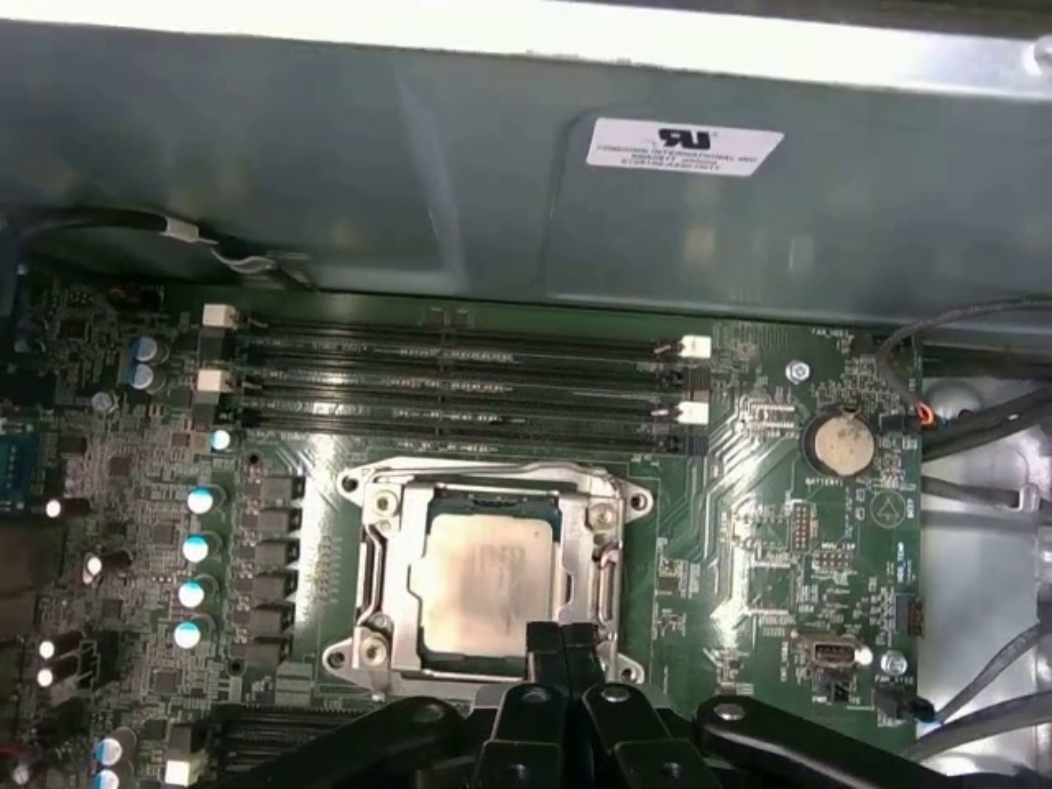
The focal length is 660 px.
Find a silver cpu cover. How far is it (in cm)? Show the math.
Position in the image: (466, 562)
Endpoints: (360, 572), (621, 586)
Size in pixels = √((621 - 360)² + (586 - 572)²) = 261 px
Actual size ≈ 8.3 cm
Depth = focal length × actual size / size in pixels = 660 × 8.3 / 261 = 21.0 cm
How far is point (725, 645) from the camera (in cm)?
21.2
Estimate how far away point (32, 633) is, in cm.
20.2
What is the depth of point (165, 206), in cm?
15.9
